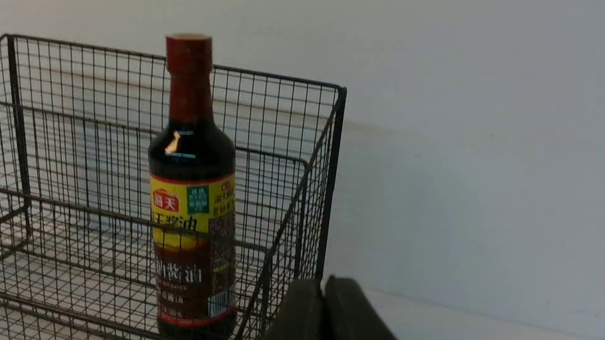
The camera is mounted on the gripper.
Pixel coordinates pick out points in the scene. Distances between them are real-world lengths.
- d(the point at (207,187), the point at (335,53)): 22 centimetres
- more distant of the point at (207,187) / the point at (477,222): the point at (477,222)
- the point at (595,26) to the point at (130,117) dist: 48 centimetres
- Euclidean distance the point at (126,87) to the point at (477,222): 41 centimetres
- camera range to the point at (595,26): 50 centimetres
